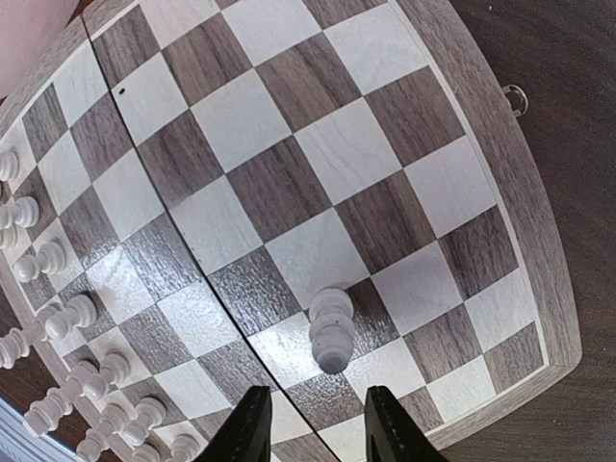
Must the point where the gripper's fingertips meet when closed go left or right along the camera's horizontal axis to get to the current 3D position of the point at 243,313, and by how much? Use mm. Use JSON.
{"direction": "left", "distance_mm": 30}

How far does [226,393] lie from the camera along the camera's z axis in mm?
136

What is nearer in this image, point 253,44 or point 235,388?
point 253,44

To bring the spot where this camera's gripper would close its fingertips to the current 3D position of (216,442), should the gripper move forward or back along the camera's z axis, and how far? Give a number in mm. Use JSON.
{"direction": "back", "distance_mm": 30}

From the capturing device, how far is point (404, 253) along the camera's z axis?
12.2 centimetres

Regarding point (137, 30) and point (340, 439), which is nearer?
point (137, 30)

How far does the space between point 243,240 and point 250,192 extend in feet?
0.061

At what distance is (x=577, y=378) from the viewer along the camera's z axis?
0.157m

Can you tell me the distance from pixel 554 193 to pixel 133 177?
20.2 centimetres

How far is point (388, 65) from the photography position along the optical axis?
11.0 cm

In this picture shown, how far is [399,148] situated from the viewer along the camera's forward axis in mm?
116

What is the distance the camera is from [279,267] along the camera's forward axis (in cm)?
12.4

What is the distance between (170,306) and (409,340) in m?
0.103

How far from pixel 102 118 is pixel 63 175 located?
35 millimetres

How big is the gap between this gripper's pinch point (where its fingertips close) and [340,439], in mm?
69

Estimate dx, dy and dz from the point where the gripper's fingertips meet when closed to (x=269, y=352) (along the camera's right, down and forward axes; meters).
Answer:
(-0.020, -0.002, 0.039)

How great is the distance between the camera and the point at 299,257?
0.405 ft

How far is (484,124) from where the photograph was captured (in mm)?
112

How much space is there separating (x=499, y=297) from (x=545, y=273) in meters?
0.026

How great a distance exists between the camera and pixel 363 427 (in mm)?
137

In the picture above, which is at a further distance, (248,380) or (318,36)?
(248,380)

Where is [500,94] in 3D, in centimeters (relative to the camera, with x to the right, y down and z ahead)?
(7.6, -5.4, 11.0)

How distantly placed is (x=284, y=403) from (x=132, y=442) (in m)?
0.078

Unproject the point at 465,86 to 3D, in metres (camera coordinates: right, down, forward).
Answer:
(0.060, -0.056, 0.110)

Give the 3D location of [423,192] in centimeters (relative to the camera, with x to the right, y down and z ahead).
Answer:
(4.1, -1.4, 11.8)
